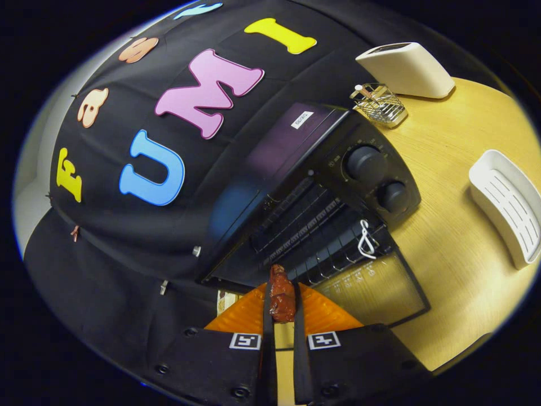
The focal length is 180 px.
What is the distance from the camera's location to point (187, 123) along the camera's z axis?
0.584 m

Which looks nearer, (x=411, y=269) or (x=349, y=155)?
(x=349, y=155)

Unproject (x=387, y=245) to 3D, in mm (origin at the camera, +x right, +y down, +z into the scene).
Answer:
(139, 57, 182)

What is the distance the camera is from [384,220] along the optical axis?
0.189 m

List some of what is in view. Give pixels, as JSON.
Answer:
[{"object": "white slotted tray", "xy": [509, 206]}, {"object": "small wire basket", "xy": [380, 104]}, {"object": "wire rack", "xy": [326, 248]}, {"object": "toaster oven", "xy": [309, 185]}, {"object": "cream-coloured box", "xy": [405, 68]}, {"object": "wooden table", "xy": [450, 254]}]

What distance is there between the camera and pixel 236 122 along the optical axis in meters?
0.609

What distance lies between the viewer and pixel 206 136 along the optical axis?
2.044 feet

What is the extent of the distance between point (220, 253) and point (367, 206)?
183mm

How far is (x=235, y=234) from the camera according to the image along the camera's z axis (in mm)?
198

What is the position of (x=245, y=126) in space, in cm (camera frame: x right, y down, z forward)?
(-9.4, -32.3, 61.8)

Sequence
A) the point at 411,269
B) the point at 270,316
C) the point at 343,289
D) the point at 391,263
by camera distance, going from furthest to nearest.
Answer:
the point at 343,289 → the point at 391,263 → the point at 411,269 → the point at 270,316

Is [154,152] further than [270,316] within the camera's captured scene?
Yes

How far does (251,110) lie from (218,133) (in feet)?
0.499

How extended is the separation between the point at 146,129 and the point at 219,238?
26.24 inches

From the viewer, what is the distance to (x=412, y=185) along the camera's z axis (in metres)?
0.156

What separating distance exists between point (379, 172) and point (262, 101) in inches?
23.59

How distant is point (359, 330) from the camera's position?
58 millimetres

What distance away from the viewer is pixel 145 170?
640 mm
